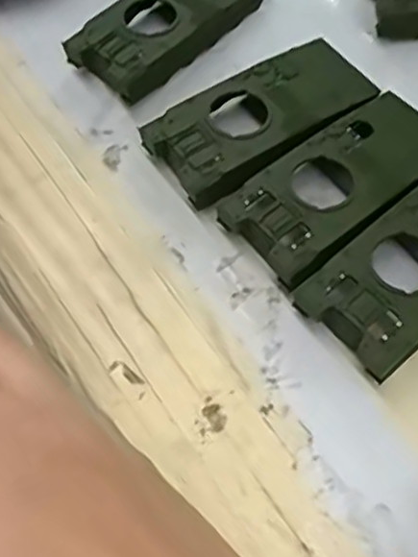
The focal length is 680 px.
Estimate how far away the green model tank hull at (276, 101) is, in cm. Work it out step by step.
Edges: (170, 168), (341, 55)
Real size ≈ 9.4 cm
Size in pixels = √((341 - 170)² + (168 - 55)²) = 205 px
Depth = focal length · real size / size in pixels = 680 · 9.4 / 205 = 31.2 cm
